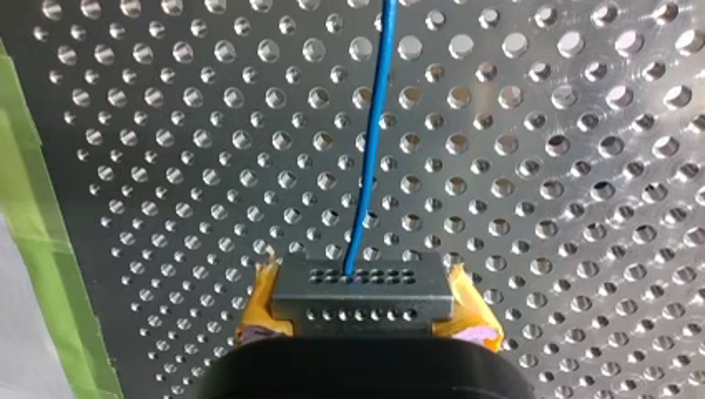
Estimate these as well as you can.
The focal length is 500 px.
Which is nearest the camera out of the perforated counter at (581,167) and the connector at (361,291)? The connector
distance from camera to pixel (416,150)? Approximately 0.221 m
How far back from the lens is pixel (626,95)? Approximately 0.192 m
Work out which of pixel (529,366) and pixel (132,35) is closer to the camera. Pixel (132,35)
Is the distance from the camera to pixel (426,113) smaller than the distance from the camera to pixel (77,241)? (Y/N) Y
